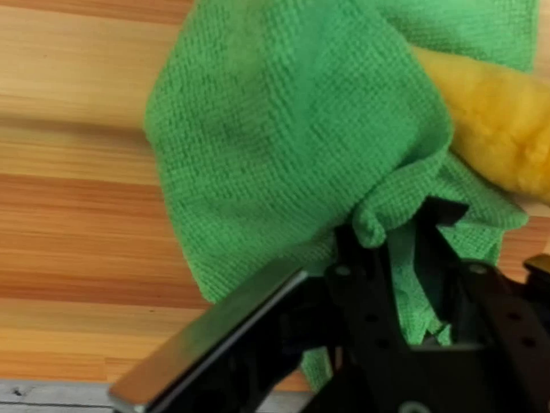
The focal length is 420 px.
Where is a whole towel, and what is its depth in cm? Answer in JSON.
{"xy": [298, 125], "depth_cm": 13.0}
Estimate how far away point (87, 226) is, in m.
0.167
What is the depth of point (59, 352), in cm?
19.2
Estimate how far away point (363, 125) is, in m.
0.135
